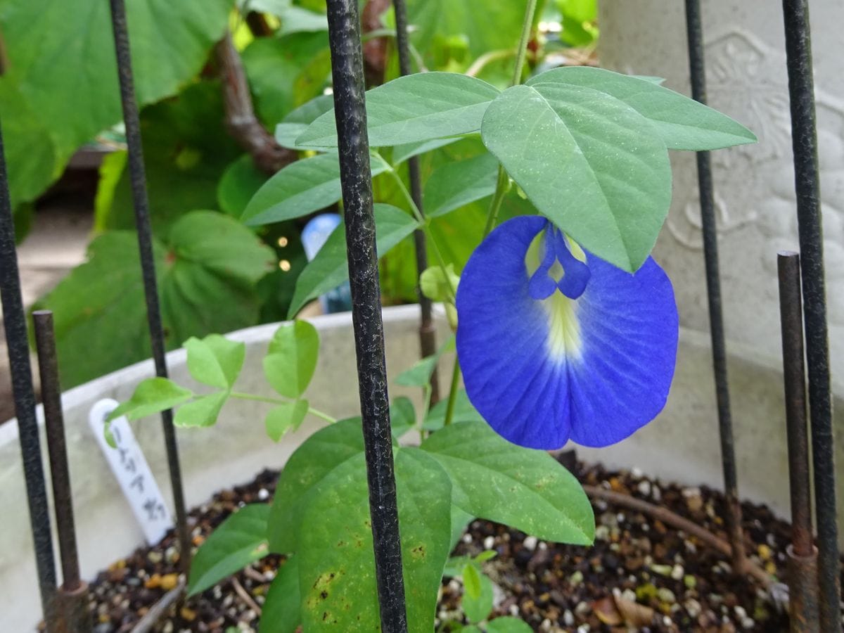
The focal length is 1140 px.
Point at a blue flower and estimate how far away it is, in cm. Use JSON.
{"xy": [563, 339], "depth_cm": 22.5}
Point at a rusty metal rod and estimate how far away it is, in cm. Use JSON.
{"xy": [58, 446], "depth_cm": 27.0}
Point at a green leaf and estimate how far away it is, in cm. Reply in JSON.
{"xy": [657, 108], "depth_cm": 20.5}
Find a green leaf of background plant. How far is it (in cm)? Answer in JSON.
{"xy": [185, 285], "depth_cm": 51.1}
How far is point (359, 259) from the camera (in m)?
0.203
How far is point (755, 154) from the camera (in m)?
0.360
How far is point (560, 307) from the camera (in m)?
0.228
